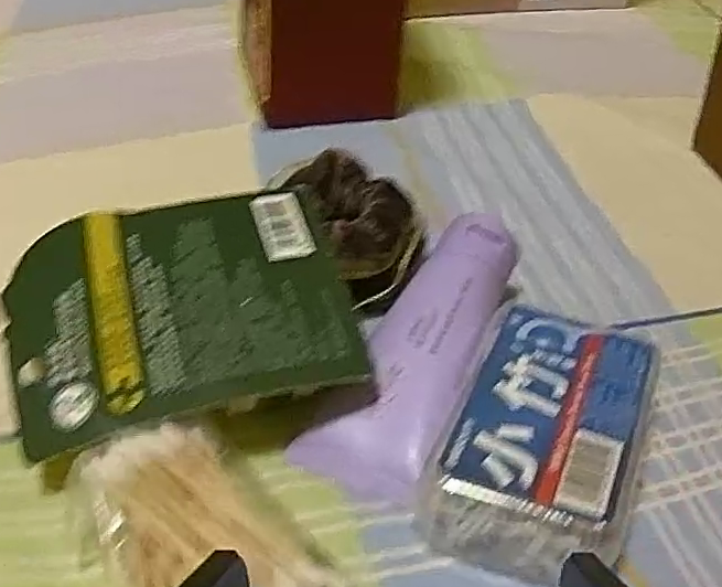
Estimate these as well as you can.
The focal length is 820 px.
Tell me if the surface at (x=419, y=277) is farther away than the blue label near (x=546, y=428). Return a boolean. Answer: True
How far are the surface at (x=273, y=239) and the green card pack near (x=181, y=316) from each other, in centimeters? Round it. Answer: Looks like 4 cm.
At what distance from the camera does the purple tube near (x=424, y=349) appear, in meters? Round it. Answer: Estimated at 0.26 m.
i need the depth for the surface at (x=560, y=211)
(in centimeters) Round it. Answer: It's about 36 cm away.
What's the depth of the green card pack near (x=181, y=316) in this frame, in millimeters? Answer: Roughly 254 mm.
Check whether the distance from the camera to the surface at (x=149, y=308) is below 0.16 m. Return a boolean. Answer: False
